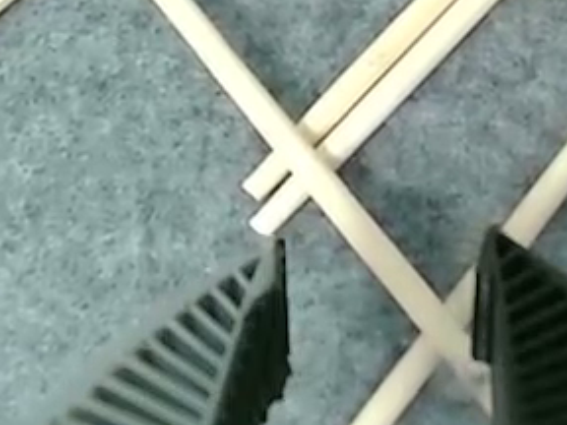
the chopstick @ (343,207) distance to camera: 6.2 in.
the surface at (317,168) range from camera: 6.3 in.
point-to-point distance the chopstick @ (343,207)–the surface at (440,189): 0.7 in.
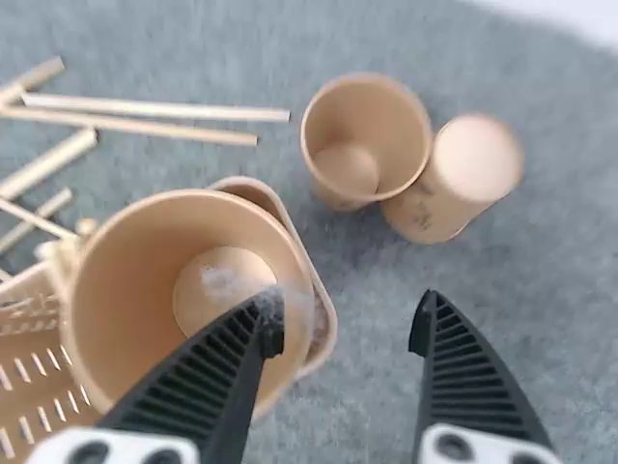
the upright cup @ (365,135) distance to camera: 12.5 in.
the surface at (121,281) range from camera: 6.9 in.
point-to-point distance the upright cup @ (365,135)–the surface at (139,416): 10.5 in.
